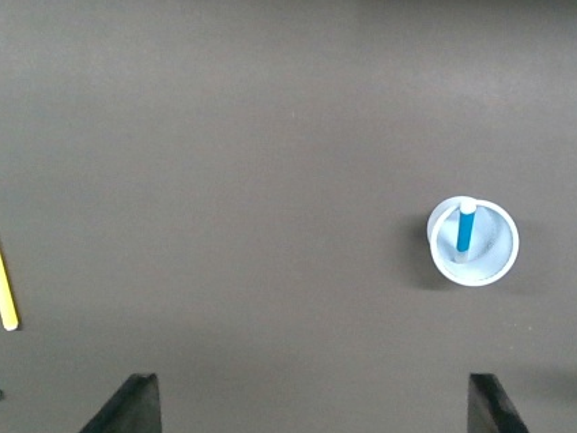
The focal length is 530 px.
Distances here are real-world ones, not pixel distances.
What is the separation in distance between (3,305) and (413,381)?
1.741 feet

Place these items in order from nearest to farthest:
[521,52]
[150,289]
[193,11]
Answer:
[521,52]
[193,11]
[150,289]

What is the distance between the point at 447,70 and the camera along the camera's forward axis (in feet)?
1.986

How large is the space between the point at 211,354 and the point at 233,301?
76 mm

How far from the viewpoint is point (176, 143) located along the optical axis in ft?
2.173

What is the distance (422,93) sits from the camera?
0.612 m

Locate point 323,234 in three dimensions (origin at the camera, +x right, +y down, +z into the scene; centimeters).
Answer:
(4.4, 2.2, 64.8)

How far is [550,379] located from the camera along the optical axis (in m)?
0.627

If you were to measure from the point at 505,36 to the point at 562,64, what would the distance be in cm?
7.5

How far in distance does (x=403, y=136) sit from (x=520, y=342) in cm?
29.2

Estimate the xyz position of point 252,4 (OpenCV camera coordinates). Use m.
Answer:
(-0.042, -0.253, 0.630)

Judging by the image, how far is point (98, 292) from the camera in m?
0.699

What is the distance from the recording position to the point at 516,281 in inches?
24.40

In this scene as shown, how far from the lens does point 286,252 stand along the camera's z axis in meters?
0.657

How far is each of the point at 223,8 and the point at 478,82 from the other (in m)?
0.316

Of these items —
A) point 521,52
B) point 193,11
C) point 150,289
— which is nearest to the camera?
point 521,52

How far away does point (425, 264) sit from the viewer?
2.079ft

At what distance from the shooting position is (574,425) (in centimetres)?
62.8

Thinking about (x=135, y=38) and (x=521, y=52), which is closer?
(x=521, y=52)

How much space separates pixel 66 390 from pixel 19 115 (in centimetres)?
35.9

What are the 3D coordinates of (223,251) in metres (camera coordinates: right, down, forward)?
(-0.079, 0.043, 0.669)

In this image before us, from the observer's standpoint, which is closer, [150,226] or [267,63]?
[267,63]
